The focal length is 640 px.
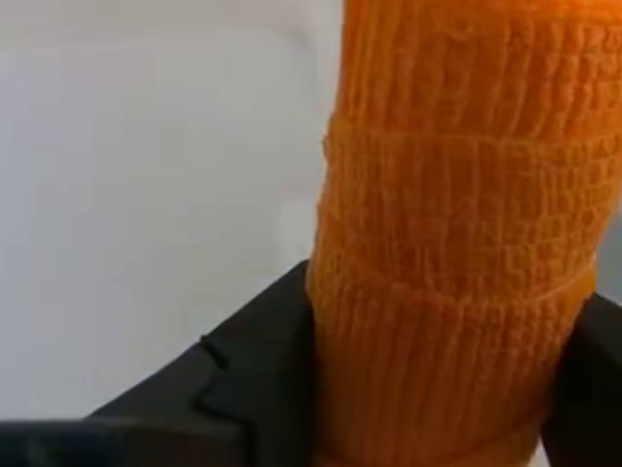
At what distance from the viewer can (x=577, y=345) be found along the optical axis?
7.9 centimetres

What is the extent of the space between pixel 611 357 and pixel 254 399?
0.040 m

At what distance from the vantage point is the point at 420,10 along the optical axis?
2.55 inches

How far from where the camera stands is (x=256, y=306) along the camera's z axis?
0.086 metres

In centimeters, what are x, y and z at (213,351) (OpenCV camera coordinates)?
(-1.1, 1.3, 7.4)

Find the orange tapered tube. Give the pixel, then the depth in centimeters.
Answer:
(479, 148), 6.8 centimeters

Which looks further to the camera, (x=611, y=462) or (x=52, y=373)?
(x=52, y=373)

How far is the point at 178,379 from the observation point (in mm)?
68

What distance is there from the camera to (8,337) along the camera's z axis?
0.278 m

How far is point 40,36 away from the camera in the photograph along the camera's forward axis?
11.73 inches

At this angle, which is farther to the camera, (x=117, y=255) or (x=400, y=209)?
(x=117, y=255)

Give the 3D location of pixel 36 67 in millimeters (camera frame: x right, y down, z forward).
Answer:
(-124, -76, 300)

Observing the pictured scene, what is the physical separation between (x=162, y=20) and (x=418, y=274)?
10.55 inches

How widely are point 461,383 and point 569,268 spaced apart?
0.020 meters

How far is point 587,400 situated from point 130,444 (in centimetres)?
6.1

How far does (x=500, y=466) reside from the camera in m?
0.090

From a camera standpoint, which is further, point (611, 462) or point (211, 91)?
point (211, 91)

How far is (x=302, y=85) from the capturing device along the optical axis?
311 millimetres
